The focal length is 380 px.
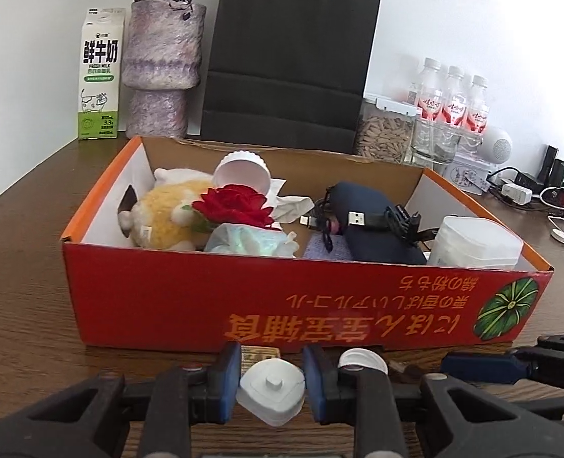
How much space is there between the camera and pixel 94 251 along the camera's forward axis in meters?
0.166

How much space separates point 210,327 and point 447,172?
0.579 metres

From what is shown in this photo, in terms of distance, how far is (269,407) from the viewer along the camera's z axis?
0.394 ft

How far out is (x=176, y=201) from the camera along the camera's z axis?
0.257 metres

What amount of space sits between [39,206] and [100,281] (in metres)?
0.242

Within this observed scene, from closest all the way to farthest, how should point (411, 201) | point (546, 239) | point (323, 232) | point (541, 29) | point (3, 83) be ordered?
point (323, 232)
point (411, 201)
point (546, 239)
point (3, 83)
point (541, 29)

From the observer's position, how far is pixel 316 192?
16.12 inches

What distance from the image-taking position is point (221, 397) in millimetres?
90

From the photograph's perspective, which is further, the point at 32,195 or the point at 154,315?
the point at 32,195

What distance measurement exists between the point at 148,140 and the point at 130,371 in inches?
9.67

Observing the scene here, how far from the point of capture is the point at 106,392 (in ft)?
0.255

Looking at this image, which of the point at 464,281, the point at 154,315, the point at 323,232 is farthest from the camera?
the point at 323,232

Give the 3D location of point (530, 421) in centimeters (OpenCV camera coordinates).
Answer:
(5.3, 4.0, 6.0)

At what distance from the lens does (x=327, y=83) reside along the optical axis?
22.74 inches

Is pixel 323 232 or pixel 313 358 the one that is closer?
pixel 313 358

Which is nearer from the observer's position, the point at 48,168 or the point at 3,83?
the point at 48,168

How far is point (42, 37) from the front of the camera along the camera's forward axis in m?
0.567

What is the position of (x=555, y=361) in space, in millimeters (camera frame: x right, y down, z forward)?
(154, 70, 163)

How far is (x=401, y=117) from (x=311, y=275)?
0.513 m

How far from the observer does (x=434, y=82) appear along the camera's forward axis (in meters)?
0.662

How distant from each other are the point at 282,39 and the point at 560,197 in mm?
737

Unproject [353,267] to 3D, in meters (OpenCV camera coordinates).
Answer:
(0.037, 0.019, 0.193)

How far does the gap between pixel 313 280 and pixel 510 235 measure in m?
0.159
